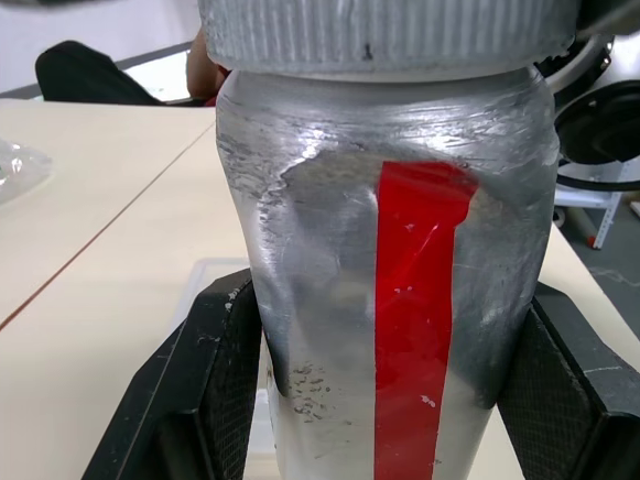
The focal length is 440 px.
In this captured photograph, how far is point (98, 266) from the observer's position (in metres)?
0.300

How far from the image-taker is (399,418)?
0.074 metres

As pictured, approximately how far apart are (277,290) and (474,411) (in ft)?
0.140

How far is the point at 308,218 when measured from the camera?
0.200 feet

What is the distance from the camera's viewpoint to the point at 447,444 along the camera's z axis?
79mm

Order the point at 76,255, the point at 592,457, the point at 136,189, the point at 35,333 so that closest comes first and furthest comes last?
1. the point at 592,457
2. the point at 35,333
3. the point at 76,255
4. the point at 136,189

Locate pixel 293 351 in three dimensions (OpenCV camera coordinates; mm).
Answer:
(-4, 19, 73)

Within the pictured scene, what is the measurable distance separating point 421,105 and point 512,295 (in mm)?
33

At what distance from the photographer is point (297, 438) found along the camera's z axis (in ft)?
0.278

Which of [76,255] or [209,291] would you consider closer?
[209,291]

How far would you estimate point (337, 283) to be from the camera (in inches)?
2.49

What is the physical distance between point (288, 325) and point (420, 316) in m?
0.021

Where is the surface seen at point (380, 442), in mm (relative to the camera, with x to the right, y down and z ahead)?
(11, 37, 77)

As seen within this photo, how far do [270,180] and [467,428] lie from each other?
0.058 m

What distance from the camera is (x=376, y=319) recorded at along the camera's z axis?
64 mm

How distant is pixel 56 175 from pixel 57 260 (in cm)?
16.3

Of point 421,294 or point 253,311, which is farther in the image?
point 253,311

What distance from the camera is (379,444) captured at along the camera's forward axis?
7.8 centimetres

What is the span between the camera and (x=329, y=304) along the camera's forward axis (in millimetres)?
65

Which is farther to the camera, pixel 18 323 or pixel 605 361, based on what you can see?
pixel 18 323

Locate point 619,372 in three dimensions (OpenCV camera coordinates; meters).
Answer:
(0.043, 0.019, 0.060)

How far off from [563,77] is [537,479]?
0.670 feet

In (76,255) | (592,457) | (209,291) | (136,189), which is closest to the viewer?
(592,457)
